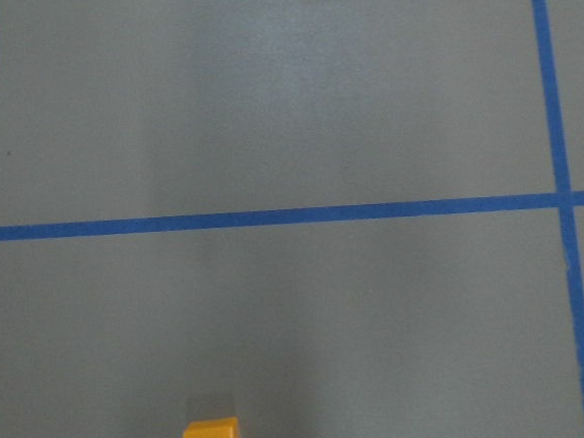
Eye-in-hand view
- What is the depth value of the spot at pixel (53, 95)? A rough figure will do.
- 33 centimetres
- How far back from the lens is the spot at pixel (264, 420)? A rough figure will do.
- 31 centimetres
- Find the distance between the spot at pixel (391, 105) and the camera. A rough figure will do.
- 33 centimetres
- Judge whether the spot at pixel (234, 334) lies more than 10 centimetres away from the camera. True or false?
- true
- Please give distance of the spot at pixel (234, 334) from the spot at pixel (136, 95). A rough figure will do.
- 18 centimetres
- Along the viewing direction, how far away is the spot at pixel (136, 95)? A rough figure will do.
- 33 centimetres
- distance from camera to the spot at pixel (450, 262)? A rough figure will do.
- 32 centimetres
